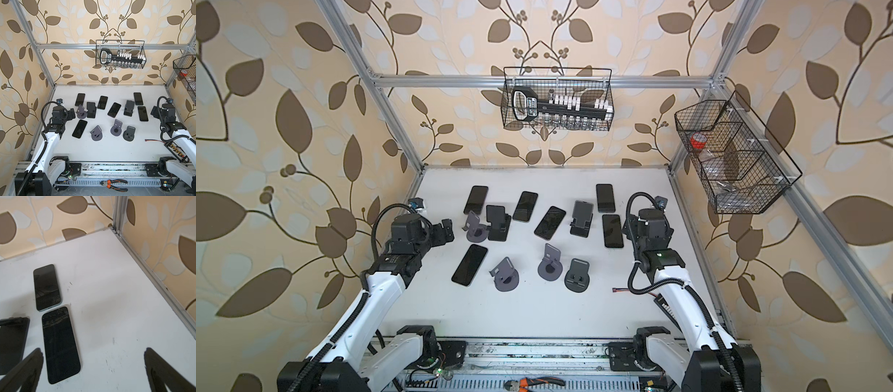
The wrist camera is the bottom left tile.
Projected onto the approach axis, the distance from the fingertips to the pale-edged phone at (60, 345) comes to 11.5cm.
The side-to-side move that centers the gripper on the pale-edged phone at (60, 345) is 7.6cm to the left.
